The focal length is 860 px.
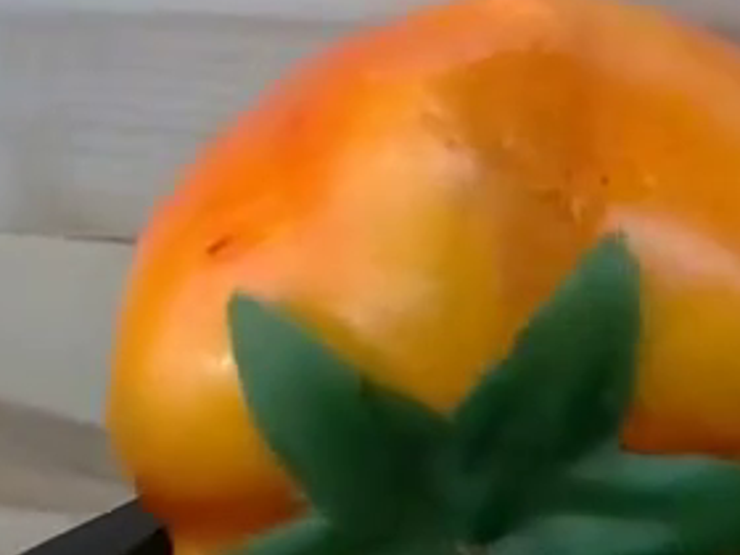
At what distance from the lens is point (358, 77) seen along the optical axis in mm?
75

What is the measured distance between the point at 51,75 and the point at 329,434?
82mm

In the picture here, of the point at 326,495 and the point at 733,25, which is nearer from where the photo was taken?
the point at 326,495

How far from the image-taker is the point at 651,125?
6.9 centimetres

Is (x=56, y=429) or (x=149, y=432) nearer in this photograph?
(x=149, y=432)

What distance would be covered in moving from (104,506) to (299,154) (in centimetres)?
9.1

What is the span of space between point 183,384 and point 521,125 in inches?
1.35

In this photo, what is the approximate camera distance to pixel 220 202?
0.077 m

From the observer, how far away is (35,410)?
5.49 inches

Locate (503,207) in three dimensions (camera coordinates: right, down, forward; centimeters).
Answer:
(1.0, -0.5, 6.7)

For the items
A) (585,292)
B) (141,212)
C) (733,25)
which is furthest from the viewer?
(141,212)

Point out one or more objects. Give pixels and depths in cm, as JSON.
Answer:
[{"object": "orange bell pepper", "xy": [540, 381], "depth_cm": 6.4}]

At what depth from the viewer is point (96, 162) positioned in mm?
126

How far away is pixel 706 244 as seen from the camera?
0.064 m

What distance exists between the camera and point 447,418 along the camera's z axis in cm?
6.6

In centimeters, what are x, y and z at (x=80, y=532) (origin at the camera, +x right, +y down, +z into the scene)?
(-2.9, 2.6, 8.5)

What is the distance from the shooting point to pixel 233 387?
69mm

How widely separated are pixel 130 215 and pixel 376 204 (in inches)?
2.71
